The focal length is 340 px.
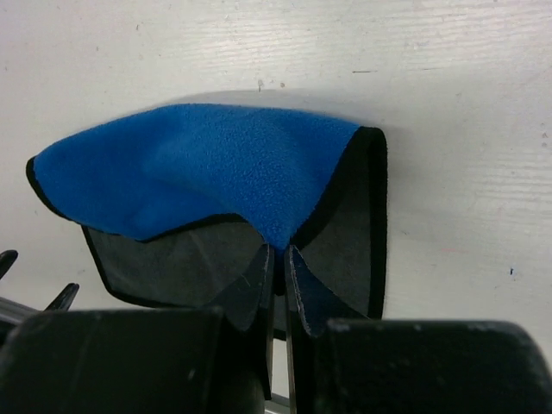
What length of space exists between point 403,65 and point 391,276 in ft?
0.422

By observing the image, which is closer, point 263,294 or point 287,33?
point 263,294

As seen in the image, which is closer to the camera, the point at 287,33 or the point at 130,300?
the point at 287,33

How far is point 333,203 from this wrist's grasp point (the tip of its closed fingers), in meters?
0.049

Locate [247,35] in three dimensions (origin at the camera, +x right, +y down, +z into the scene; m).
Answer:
(-0.022, -0.107, 0.205)

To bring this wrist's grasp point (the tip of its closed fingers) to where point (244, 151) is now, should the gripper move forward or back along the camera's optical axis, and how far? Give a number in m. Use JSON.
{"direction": "forward", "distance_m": 0.027}

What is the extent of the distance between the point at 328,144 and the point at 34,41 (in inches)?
10.67

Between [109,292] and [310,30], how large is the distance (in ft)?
1.033

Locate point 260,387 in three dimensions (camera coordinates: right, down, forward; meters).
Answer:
(-0.004, 0.035, 0.067)

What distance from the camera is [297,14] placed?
189 mm

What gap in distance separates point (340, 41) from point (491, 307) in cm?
18.0

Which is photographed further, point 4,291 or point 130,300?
point 4,291

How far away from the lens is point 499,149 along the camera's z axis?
0.174m

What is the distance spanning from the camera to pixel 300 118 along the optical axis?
18.5 centimetres

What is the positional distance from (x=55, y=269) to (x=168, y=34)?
12.13 inches

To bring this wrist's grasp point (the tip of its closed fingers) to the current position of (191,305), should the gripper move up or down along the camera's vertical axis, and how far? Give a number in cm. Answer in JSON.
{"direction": "down", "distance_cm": 6.7}

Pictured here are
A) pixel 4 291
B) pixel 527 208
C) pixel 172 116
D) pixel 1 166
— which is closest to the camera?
pixel 527 208

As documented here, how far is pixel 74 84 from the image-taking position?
0.903ft

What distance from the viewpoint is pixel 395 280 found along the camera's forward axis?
0.223 m

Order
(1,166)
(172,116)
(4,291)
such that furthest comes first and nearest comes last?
(4,291) → (1,166) → (172,116)

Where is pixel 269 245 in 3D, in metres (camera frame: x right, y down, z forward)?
(-0.006, 0.014, 0.145)

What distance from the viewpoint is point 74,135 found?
256mm

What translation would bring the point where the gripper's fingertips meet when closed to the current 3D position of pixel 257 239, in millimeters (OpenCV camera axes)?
(-18, 2, 103)

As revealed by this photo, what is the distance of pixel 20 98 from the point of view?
0.308 metres

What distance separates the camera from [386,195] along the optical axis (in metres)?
0.203

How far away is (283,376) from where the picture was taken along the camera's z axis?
0.299 m

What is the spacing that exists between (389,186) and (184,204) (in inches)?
5.58
